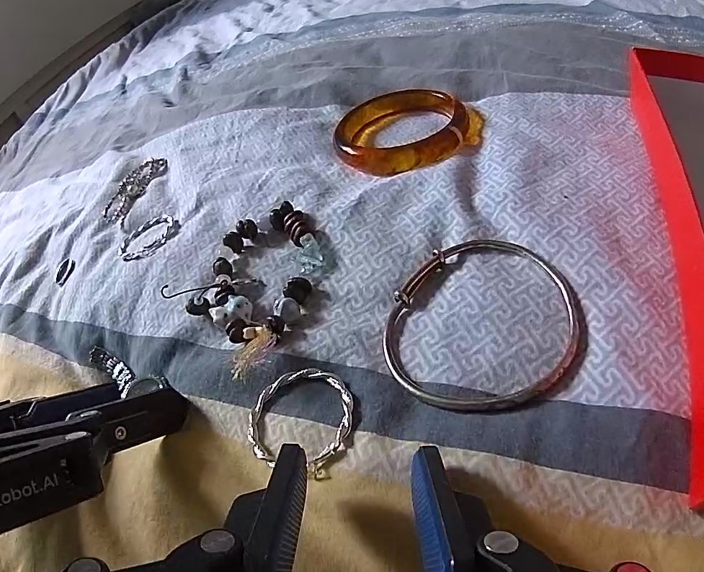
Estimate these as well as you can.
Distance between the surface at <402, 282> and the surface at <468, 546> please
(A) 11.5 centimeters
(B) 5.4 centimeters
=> A
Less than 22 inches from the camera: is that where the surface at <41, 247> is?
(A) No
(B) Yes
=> B
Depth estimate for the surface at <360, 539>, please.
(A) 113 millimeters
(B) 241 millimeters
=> A
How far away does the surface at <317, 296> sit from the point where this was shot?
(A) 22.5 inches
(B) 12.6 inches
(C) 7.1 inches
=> C
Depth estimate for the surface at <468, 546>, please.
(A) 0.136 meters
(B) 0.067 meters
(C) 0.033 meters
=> B
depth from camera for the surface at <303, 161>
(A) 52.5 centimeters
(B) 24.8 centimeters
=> B
